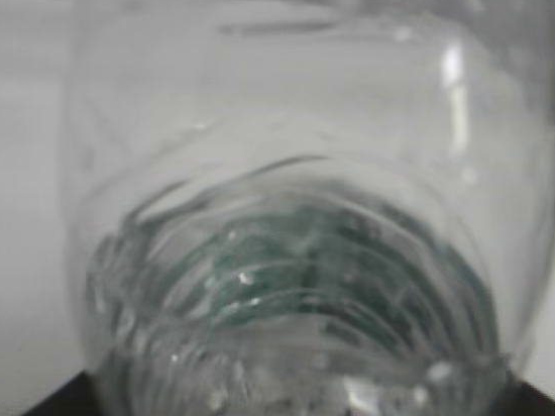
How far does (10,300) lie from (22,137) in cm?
13.6

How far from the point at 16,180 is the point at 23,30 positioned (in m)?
0.258

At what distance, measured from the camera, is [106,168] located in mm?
274

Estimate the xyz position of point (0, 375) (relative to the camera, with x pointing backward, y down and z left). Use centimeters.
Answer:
(-17.2, 5.6, 9.3)

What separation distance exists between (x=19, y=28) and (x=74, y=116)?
0.211 metres

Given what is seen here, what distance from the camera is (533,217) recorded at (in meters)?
0.273

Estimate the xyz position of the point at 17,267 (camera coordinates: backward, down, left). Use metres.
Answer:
(-0.213, 0.025, 0.110)

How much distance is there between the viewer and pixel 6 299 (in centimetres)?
19.8

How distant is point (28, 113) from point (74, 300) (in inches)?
7.02

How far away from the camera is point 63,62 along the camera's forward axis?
0.401m

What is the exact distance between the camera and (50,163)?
279 mm

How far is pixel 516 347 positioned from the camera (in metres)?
0.202

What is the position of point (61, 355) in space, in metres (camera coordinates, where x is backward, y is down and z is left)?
(-0.179, 0.052, 0.076)

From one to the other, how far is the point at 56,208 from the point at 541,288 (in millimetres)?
233

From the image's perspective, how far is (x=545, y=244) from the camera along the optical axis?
255 millimetres

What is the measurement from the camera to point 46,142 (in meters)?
0.297

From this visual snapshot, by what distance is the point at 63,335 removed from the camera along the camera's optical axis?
0.611ft
